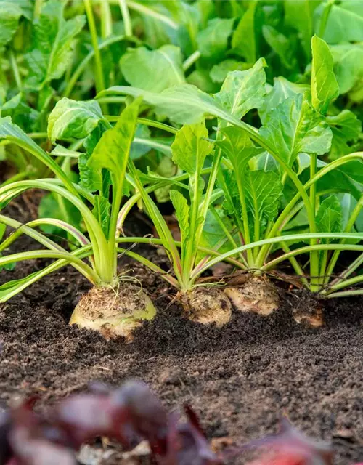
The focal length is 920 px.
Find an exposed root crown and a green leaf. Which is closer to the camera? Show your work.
Exposed root crown: pixel (113, 310), depth ≈ 110.1 cm
Green leaf: pixel (176, 103), depth ≈ 99.8 cm
Depths: 99.8 < 110.1
Closer: green leaf
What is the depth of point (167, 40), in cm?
160.8
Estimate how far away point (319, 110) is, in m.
1.103
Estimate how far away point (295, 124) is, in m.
1.103
